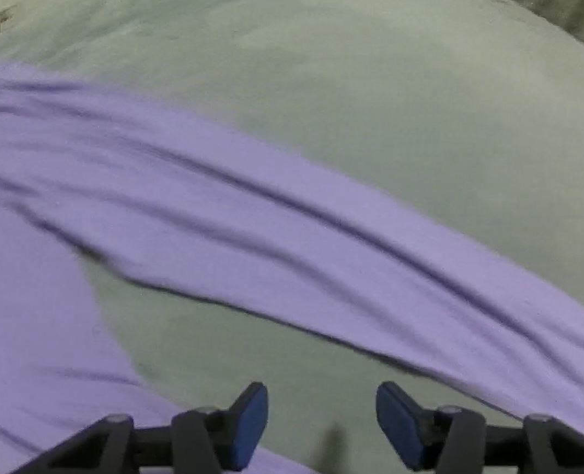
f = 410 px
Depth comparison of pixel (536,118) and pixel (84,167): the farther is pixel (536,118).
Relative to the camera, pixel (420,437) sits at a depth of 9.1 cm.
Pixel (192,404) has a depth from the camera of 18.9 cm.
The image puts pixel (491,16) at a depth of 82.0 cm.
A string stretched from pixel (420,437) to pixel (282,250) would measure 17.4 cm.
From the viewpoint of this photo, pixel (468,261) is 27.5 cm away.
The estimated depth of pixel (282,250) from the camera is 25.5 cm.
